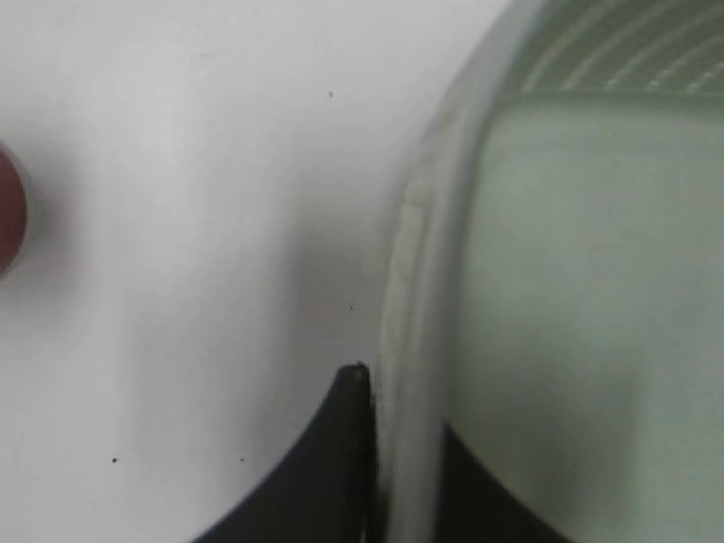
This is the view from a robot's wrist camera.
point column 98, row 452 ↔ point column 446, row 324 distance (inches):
5
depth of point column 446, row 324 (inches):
8
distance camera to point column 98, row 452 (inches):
8
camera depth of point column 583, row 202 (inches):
8
